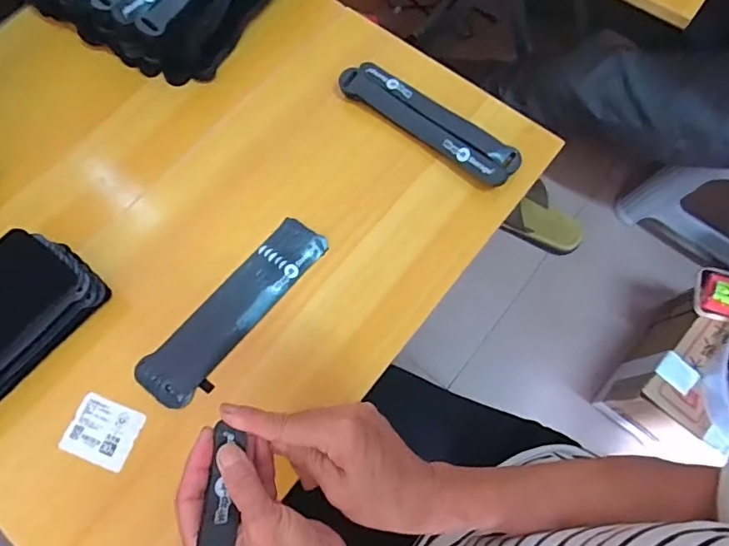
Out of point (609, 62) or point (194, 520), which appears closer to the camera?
point (194, 520)

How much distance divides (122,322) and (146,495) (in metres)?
0.15

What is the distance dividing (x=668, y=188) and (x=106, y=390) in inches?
37.34

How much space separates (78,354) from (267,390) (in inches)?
6.99

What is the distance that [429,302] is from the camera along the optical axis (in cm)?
44.2

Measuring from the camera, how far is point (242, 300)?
1.478 ft

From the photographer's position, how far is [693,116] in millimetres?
682

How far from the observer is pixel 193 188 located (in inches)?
19.44

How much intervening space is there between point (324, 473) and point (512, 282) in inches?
28.08

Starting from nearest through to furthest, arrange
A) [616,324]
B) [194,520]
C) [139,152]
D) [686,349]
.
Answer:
[194,520]
[139,152]
[686,349]
[616,324]

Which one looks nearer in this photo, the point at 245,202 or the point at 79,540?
the point at 79,540

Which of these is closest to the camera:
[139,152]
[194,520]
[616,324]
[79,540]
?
[194,520]

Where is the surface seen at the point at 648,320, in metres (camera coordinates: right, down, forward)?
(0.562, 0.093, 0.967)

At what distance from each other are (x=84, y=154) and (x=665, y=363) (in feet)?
2.73

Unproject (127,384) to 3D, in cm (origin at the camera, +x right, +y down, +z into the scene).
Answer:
(-20.8, 9.8, 43.0)

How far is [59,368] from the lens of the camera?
17.00 inches

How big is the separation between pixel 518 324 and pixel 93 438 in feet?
2.41

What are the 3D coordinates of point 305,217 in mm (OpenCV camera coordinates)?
(-58, -54, 481)

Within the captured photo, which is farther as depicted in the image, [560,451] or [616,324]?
[616,324]

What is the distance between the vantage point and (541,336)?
0.93 m

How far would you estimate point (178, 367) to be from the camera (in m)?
0.43

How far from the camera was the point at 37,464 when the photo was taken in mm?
401

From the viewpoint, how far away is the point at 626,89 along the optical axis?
0.75 meters
